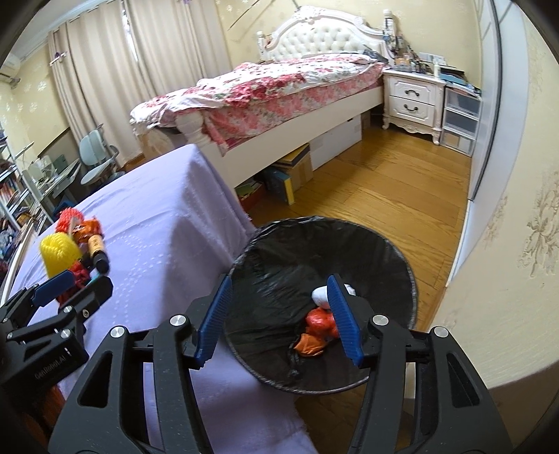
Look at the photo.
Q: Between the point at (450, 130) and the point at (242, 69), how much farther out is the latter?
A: 0.770 m
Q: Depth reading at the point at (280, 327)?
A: 0.309 m
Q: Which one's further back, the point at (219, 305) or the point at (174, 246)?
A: The point at (174, 246)
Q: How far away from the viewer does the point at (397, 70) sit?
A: 1.252 m
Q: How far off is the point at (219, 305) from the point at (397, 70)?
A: 2.038 m
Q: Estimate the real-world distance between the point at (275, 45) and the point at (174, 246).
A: 3.047 m
